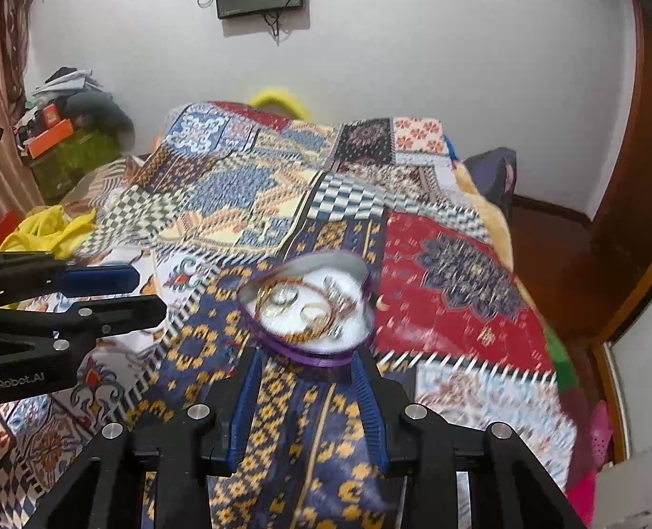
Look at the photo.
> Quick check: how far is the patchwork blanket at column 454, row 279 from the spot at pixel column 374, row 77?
roughly 1.275 metres
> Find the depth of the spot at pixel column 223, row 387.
roughly 0.085 metres
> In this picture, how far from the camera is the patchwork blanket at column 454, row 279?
roughly 0.237 metres
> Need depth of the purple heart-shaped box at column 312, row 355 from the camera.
roughly 0.160 metres
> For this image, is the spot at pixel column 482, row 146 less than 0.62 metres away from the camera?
no
